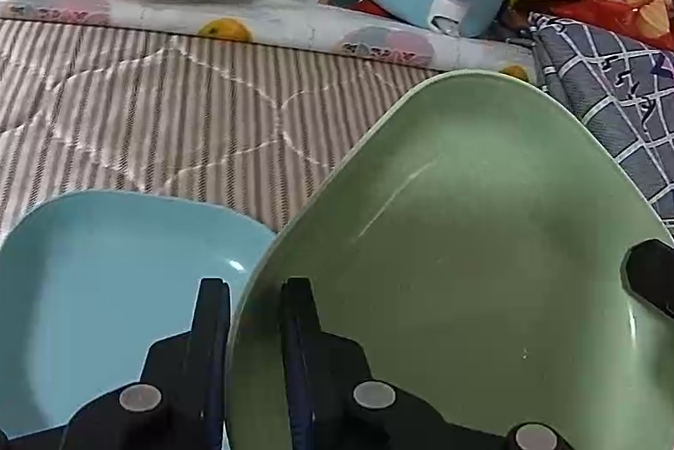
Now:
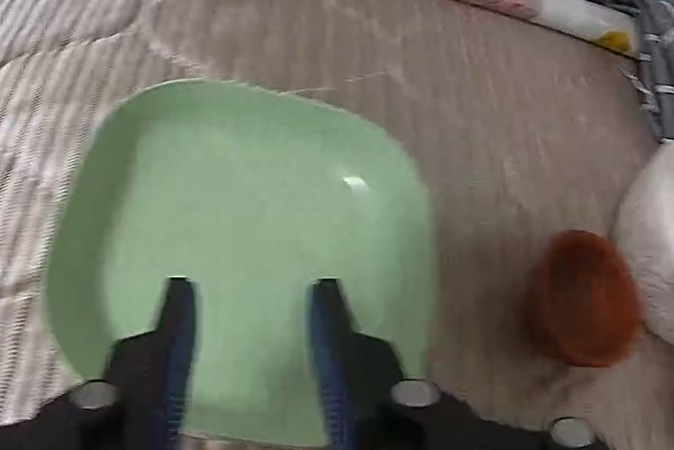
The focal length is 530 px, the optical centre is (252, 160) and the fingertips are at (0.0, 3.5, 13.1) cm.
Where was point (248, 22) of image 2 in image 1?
[143, 103]
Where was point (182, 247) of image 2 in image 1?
[90, 329]
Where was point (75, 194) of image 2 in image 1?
out of view
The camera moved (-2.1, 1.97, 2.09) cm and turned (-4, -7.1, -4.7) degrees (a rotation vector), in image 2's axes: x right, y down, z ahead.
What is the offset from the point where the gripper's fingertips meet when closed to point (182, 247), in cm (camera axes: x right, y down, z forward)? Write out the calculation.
Match in image 1: (90, 329)
Lens distortion: too large to triangulate
Depth by eye ~ 21.5 cm
Right of the camera = (x - centre x) * depth / focal length = (182 - 252) * 21.5 / 530 = -2.8 cm
Down from the camera = (y - centre y) * depth / focal length = (247 - 160) * 21.5 / 530 = 3.5 cm
Offset = (right, down, depth) - fingertips = (-2.8, 3.5, 21.5) - (0.0, 3.5, 13.1) = (-2.8, 0.0, 8.4) cm
If I closed now, would that point be between the fingertips? no
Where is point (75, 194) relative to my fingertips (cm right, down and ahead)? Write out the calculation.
Match in image 1: out of view, so can't triangulate
Depth by eye ~ 19.3 cm
Right of the camera ~ -6.7 cm
Down from the camera ~ 1.3 cm
Offset = (right, down, depth) - fingertips = (-6.7, 1.3, 19.3) - (0.0, 3.5, 13.1) = (-6.7, -2.2, 6.2) cm
If I closed now, would that point be between the fingertips? no
